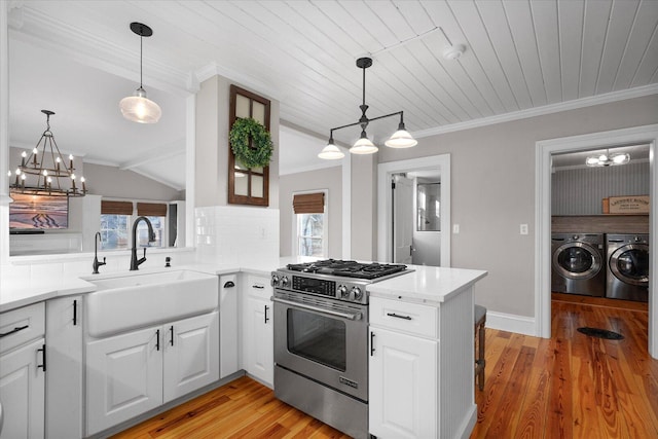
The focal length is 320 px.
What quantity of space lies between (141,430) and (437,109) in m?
3.60

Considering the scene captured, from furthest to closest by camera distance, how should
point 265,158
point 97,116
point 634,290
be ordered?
point 634,290, point 97,116, point 265,158

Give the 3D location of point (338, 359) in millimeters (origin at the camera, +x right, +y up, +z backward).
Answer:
(55, -788, -1813)

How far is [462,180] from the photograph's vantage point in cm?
386

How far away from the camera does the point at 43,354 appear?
1.48 metres

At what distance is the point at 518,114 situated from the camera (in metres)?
3.46

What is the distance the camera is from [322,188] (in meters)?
5.98

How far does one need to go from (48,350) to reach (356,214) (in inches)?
143

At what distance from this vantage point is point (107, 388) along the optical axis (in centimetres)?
169

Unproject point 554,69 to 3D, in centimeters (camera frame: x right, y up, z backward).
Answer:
(179, 119, -255)

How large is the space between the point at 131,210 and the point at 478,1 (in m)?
3.78

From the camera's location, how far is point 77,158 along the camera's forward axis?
11.1 feet

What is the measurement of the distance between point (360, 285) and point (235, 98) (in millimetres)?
1920

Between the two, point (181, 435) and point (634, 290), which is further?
point (634, 290)

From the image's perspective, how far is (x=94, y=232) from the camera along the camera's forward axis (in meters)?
2.92

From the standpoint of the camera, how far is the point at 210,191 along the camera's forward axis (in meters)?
2.62

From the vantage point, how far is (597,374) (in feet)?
8.21

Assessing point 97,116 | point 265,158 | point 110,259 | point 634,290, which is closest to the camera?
point 110,259

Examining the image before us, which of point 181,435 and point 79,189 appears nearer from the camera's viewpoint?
point 181,435

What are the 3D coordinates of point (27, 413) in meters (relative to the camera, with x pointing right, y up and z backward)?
(-1.33, -0.85, -1.41)

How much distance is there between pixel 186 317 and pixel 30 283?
2.62ft

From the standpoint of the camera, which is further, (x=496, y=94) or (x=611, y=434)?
(x=496, y=94)

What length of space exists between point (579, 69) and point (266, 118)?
2.61 m
